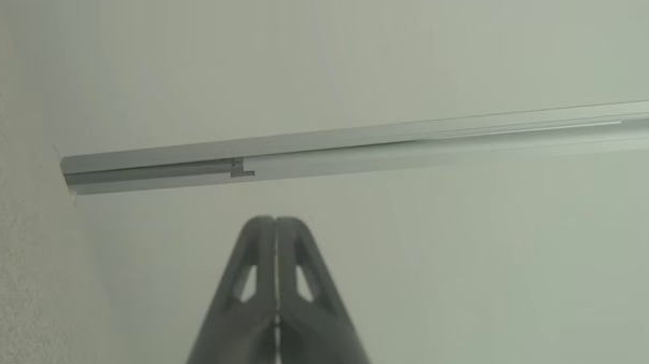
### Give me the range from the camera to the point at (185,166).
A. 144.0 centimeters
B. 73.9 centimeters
B

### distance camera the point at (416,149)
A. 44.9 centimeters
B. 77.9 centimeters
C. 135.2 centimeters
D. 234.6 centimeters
B

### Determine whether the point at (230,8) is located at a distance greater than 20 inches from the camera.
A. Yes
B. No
A

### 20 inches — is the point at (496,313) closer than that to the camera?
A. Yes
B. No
B

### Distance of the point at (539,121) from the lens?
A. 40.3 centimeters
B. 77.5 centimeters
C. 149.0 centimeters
B

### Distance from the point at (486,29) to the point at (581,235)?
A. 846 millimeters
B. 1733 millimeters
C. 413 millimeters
C

